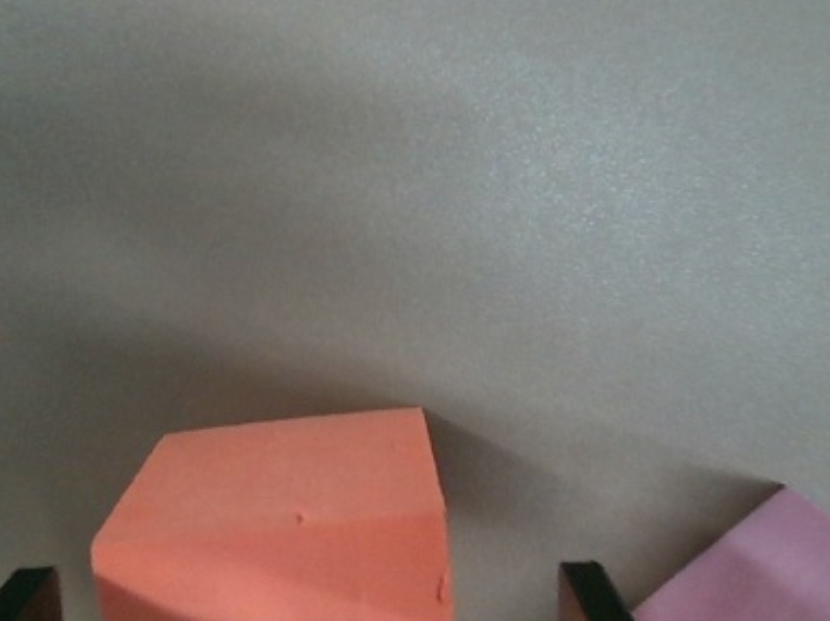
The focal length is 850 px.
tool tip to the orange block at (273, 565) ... 2.6 cm
